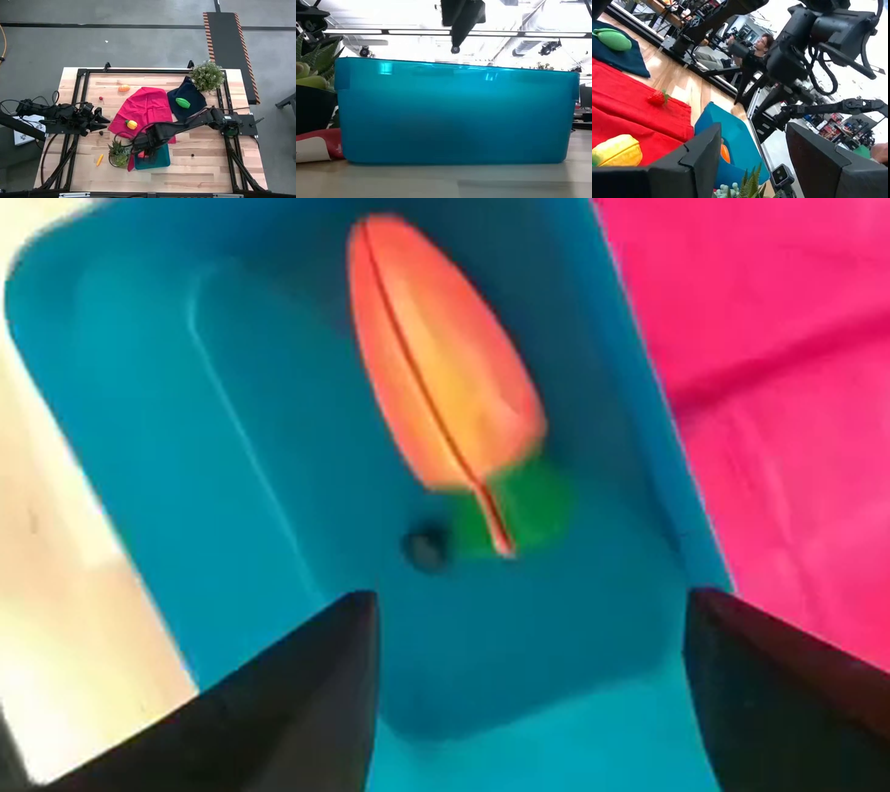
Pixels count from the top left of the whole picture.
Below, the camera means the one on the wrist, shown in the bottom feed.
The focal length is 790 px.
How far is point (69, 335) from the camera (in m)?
0.184
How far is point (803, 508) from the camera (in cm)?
22.6
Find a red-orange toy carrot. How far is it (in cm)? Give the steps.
Location: (443, 381)
Edges: (366, 218), (530, 547)
Size in pixels = √((530 − 366)² + (547 − 218)²) = 368 px
Real size ≈ 9.3 cm
Distance from the camera = focal length × real size ÷ size in pixels = 790 × 9.3 ÷ 368 = 20.0 cm
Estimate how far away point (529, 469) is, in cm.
20.5
